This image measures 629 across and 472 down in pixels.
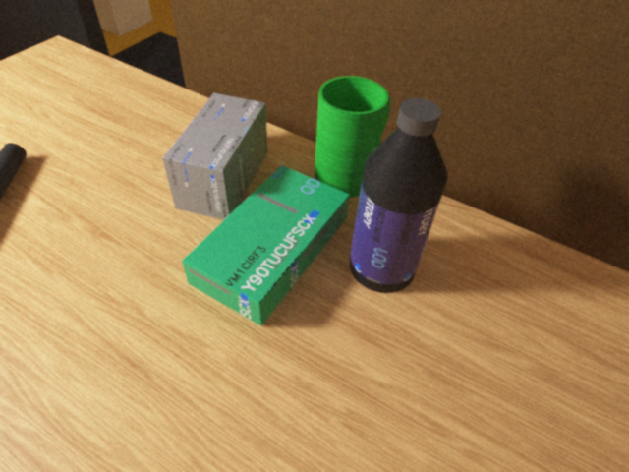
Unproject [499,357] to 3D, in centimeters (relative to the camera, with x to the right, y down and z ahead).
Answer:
(16.6, 10.9, 41.5)

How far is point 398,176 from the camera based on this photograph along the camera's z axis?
35.7cm

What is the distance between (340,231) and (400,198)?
154mm

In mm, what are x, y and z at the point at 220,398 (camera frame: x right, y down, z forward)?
(-77, 133, 380)

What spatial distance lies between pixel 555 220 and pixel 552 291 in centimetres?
39.0

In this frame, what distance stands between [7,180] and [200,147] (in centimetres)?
23.2

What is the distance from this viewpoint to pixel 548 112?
2.280ft

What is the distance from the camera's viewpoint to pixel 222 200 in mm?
488

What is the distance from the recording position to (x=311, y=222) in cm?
46.4

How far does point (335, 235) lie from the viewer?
1.656 feet

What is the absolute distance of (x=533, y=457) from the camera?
0.359m

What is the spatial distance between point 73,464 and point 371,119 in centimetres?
39.3

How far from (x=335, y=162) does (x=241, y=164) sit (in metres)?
0.103

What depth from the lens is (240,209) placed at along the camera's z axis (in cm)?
47.1

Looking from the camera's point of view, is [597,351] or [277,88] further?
[277,88]

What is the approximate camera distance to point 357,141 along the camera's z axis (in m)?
0.484

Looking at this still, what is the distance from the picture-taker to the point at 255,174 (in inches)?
22.12

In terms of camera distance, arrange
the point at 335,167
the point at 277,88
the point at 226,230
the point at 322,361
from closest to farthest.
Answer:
the point at 322,361, the point at 226,230, the point at 335,167, the point at 277,88

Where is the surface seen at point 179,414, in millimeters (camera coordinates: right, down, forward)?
(-108, 143, 370)

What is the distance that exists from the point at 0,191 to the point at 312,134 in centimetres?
60.9

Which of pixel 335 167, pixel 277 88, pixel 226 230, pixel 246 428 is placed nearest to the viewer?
pixel 246 428

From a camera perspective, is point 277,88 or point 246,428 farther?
point 277,88

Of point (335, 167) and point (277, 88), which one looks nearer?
point (335, 167)
